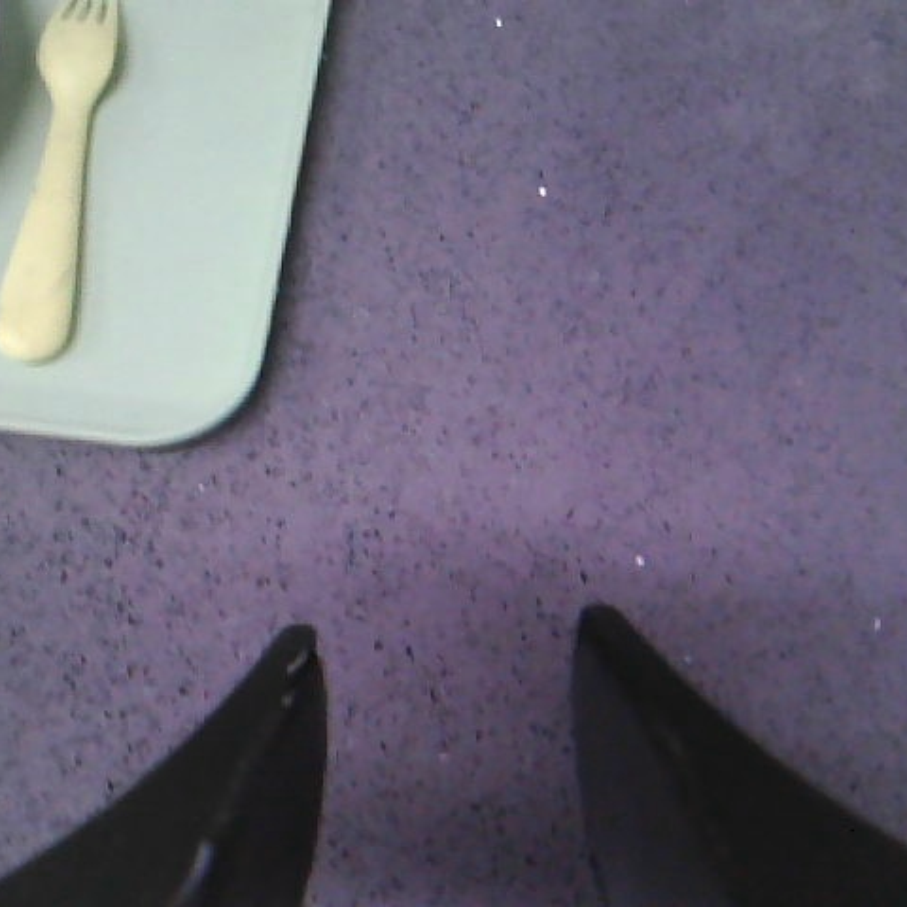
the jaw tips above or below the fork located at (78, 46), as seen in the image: Below.
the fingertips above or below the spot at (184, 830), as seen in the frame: Above.
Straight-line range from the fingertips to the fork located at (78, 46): 31.1 centimeters.
